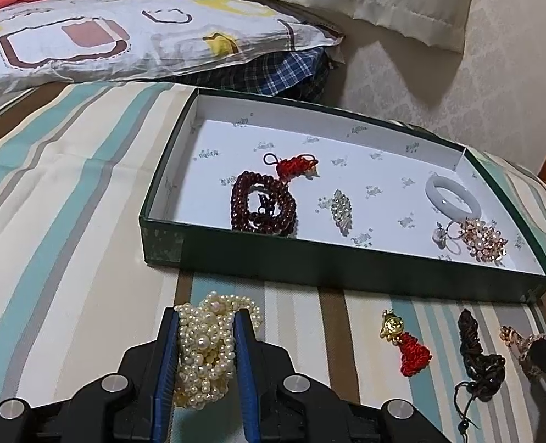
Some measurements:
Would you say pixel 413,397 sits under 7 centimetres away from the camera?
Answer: Nope
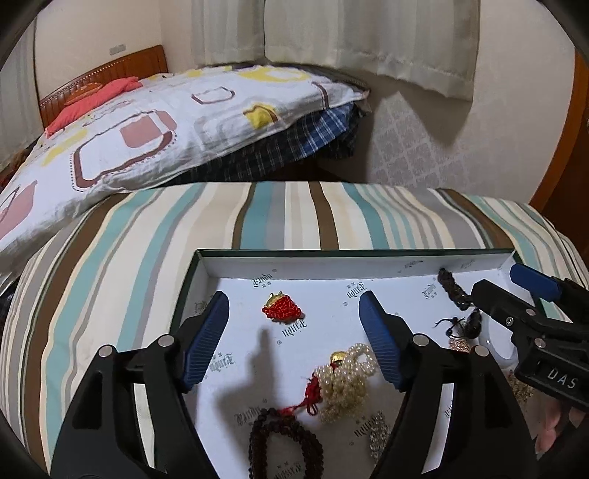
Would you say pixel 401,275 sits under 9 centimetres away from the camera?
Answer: Nope
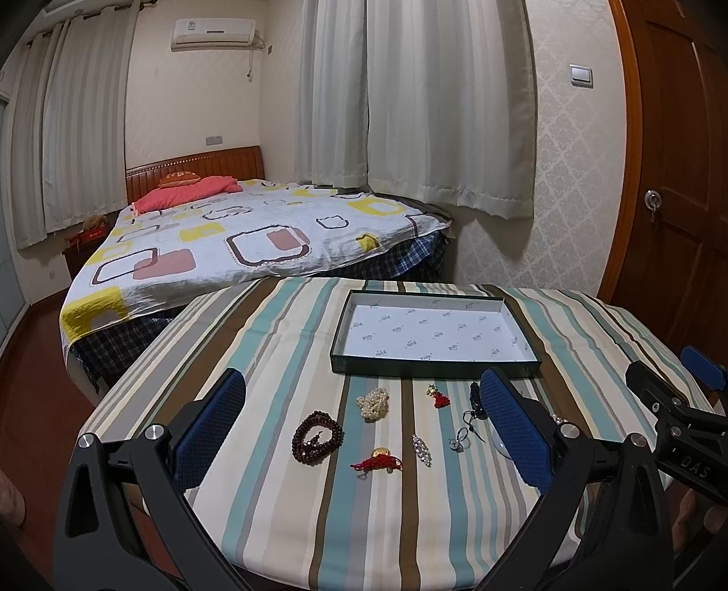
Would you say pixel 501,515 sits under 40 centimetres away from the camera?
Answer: Yep
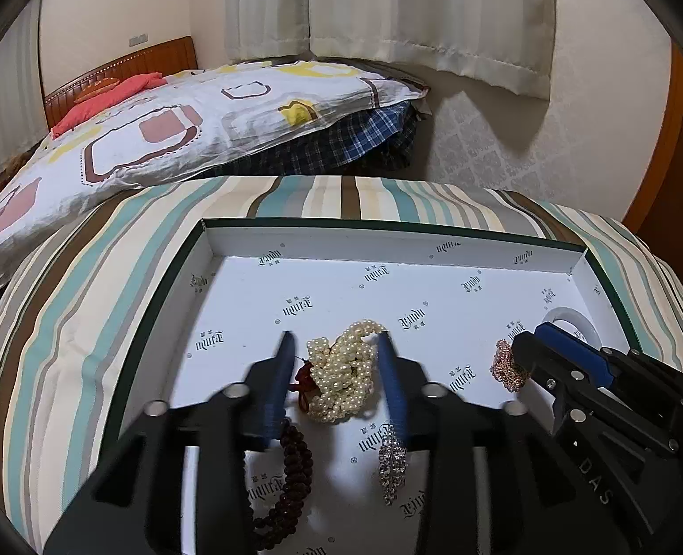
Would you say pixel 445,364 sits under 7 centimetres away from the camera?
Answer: Nope
